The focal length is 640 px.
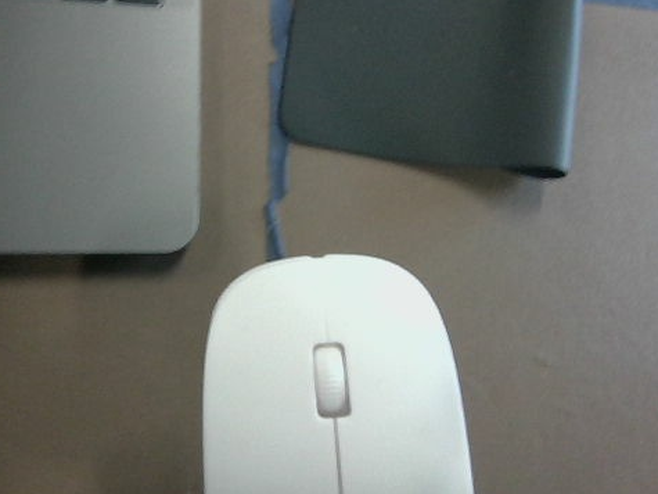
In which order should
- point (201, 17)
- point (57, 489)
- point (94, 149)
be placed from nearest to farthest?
point (57, 489) < point (94, 149) < point (201, 17)

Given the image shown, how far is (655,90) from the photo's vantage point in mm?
300

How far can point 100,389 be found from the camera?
214mm

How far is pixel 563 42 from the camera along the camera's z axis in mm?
280

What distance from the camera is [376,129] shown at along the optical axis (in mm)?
259

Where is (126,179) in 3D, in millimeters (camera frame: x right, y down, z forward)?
(-72, -24, 227)

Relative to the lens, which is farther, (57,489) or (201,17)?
(201,17)

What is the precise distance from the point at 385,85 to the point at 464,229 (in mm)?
67

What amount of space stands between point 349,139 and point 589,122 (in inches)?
4.37

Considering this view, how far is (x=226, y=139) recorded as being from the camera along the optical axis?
0.800ft

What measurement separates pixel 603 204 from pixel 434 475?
18.9cm

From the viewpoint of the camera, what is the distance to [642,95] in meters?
0.297

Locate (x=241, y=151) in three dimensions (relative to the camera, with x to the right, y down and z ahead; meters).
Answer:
(-0.033, -0.036, 0.244)

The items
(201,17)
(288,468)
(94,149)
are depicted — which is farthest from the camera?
(201,17)

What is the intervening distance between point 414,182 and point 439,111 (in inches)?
1.31

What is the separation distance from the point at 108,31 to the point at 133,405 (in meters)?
0.137

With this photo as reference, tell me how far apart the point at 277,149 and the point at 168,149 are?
42mm

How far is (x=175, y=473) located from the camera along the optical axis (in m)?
0.215

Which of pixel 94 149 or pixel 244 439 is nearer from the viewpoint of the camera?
pixel 244 439

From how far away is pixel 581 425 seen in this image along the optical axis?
0.255 metres

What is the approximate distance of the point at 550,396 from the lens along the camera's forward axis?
255 mm

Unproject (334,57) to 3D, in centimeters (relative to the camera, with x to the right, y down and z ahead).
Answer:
(0.2, -7.7, 26.1)

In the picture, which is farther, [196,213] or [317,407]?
[196,213]
